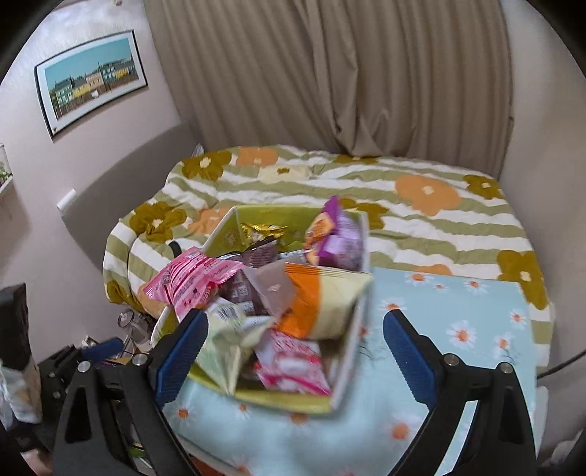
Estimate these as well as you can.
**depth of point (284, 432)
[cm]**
That's 24.5 cm.

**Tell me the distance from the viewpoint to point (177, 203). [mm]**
It's about 981 mm away.

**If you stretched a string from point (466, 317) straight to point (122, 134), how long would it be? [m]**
1.648 m or so.

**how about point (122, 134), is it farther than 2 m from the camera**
No.

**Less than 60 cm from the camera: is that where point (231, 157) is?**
No.

